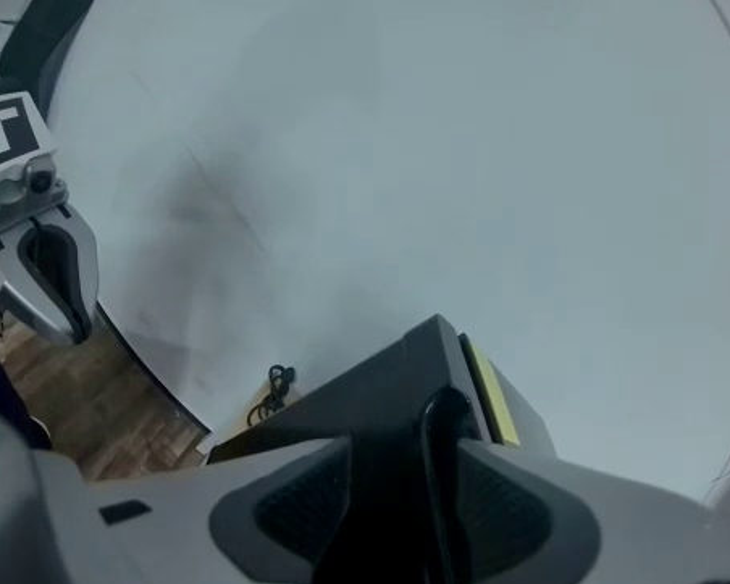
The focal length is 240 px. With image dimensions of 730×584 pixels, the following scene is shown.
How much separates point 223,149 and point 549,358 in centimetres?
78.5

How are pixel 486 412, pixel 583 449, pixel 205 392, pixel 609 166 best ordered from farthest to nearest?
pixel 205 392
pixel 583 449
pixel 609 166
pixel 486 412

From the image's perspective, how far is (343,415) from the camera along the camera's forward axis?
136 millimetres

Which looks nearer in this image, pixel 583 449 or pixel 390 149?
pixel 390 149

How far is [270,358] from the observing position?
598 mm

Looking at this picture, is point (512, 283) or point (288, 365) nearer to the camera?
point (512, 283)

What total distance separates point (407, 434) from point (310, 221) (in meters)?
0.407

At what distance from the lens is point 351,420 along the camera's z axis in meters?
0.129

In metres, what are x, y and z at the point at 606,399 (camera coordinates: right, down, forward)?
(0.592, 0.254, 0.390)

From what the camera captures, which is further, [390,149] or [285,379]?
[285,379]

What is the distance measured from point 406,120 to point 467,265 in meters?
0.254

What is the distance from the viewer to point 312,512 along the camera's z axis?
62 millimetres

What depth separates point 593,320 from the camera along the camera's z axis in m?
0.350

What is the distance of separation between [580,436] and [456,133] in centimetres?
79.7

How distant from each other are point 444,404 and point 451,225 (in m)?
0.334

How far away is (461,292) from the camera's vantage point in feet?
1.347

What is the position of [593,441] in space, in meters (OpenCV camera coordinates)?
(0.652, 0.422, 0.438)

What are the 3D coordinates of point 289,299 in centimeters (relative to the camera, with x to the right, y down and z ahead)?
(-15.9, 1.4, 51.4)

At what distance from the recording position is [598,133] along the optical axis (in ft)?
0.823

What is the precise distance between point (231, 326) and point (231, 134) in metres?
0.434

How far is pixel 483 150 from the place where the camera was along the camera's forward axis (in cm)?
32.3

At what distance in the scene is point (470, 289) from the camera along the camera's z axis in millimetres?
404

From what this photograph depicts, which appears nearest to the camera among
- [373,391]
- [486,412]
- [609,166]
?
[486,412]
